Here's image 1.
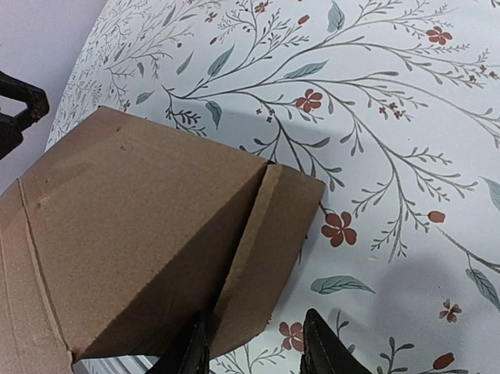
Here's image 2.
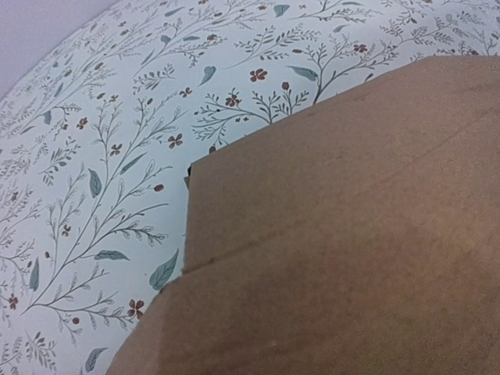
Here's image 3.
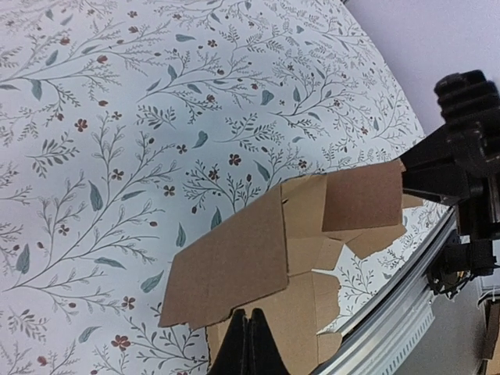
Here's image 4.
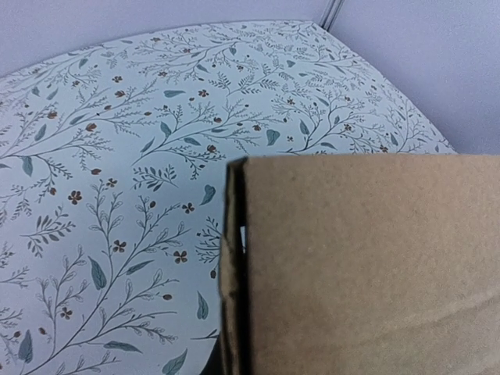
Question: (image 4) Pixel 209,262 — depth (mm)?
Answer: 253mm

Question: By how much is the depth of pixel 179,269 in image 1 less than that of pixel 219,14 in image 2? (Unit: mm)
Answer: 213mm

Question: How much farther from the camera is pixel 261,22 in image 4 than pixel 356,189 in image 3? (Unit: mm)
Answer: 456mm

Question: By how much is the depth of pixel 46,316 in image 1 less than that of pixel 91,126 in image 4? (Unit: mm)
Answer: 242mm

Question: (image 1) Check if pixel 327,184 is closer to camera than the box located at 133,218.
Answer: No

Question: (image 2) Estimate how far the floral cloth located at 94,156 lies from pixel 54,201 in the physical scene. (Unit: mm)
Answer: 62mm

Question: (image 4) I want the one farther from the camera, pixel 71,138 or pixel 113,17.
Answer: Pixel 113,17

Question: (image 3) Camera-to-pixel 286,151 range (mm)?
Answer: 375mm

